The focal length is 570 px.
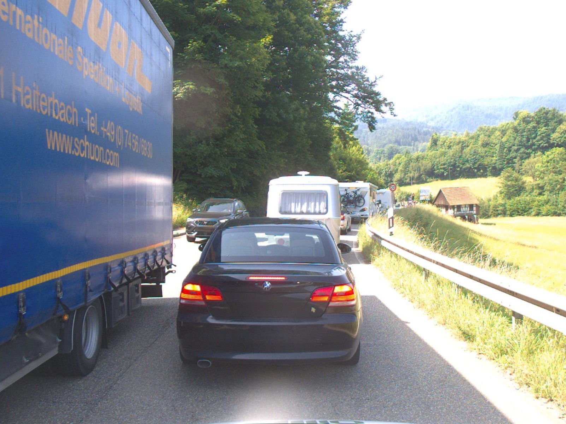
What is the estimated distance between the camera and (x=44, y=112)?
3.98m

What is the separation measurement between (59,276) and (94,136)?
4.34 feet

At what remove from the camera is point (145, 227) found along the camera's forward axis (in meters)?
6.94

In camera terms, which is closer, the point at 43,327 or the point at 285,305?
the point at 43,327

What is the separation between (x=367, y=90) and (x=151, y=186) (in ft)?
202

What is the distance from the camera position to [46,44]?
4.14m

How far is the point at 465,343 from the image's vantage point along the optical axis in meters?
6.39

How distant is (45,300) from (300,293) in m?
1.96

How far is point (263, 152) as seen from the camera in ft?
140

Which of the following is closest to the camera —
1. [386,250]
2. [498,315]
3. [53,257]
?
[53,257]

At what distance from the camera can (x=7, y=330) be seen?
3.41 meters

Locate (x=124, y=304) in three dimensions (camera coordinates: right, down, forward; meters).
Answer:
(-1.78, 0.99, 6.42)

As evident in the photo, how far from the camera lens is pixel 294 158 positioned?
47.5 m

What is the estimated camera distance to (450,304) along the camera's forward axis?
754 centimetres

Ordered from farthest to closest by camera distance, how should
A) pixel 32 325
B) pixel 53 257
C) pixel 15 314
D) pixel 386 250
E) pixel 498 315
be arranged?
pixel 386 250 > pixel 498 315 > pixel 53 257 > pixel 32 325 > pixel 15 314

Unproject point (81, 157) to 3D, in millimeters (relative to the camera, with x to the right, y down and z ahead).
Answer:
(-1672, -429, 4752)

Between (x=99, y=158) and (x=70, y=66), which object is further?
(x=99, y=158)

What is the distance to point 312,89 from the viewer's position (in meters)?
46.1

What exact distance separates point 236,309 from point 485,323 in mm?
3035

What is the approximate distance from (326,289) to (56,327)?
2142 mm

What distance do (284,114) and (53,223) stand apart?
3729 cm

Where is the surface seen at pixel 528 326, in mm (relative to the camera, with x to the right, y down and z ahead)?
(2325, 1030, 5388)
